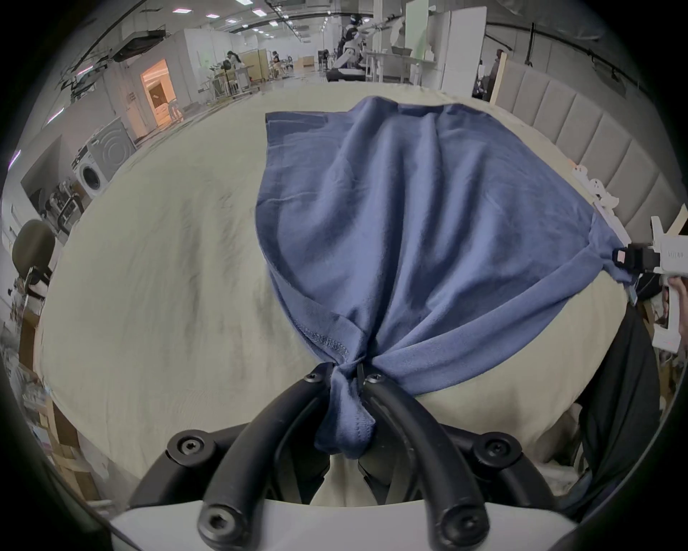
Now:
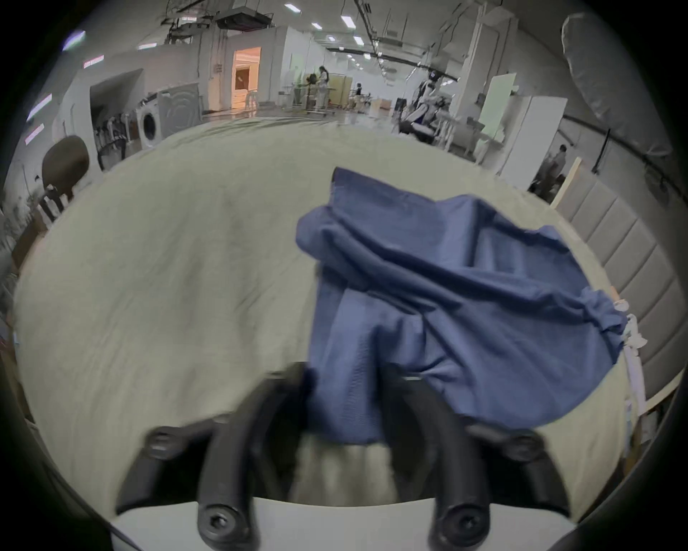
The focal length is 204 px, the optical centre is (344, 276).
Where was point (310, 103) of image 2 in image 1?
[233, 87]
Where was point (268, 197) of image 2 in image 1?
[223, 151]
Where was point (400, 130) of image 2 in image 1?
[329, 80]
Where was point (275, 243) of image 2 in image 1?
[235, 167]
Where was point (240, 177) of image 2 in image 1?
[197, 152]
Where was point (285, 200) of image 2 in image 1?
[235, 148]
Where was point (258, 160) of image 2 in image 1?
[206, 139]
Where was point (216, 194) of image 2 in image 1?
[185, 167]
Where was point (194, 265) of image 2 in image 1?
[187, 199]
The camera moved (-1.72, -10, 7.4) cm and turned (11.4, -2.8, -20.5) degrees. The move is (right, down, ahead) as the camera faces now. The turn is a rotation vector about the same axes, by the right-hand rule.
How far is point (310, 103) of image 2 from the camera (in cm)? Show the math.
Same point in image 1: (233, 87)
Lens distortion: too large to triangulate
Depth ≈ 423.4 cm
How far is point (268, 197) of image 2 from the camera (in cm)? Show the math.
Same point in image 1: (223, 151)
Lens distortion: too large to triangulate
Depth ≈ 20.9 cm
